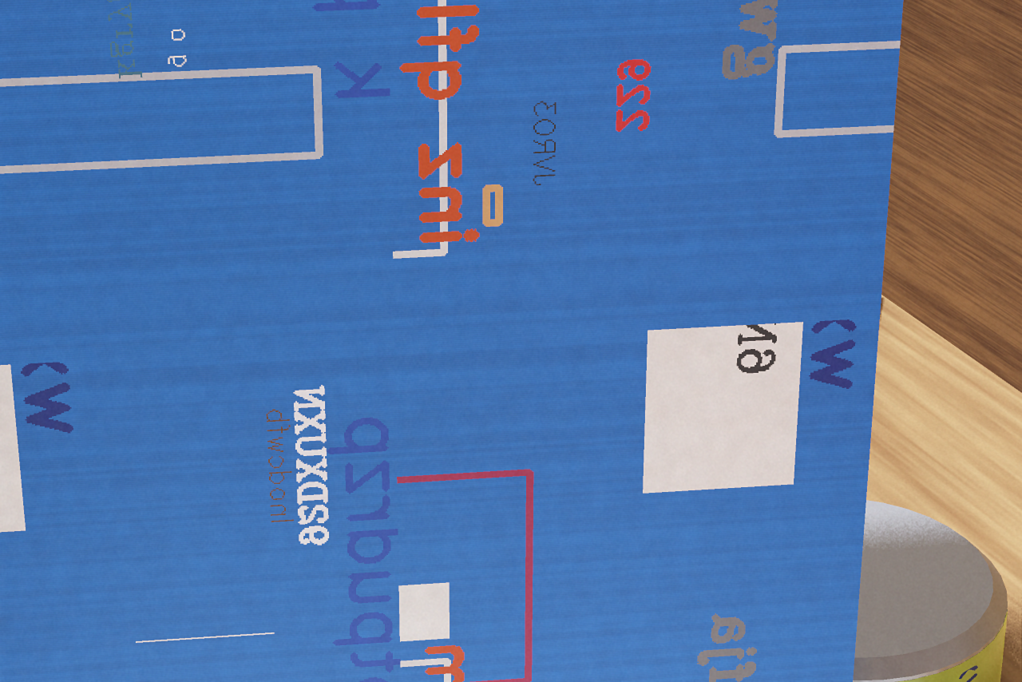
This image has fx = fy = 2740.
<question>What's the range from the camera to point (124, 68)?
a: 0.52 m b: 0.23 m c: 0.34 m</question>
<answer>a</answer>
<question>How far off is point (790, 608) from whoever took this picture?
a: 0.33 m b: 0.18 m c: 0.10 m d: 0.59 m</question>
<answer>d</answer>
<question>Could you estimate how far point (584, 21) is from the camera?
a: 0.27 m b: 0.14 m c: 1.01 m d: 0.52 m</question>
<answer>d</answer>
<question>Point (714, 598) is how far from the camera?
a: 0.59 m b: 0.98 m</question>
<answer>a</answer>
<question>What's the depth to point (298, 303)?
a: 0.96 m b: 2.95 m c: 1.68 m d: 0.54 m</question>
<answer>d</answer>
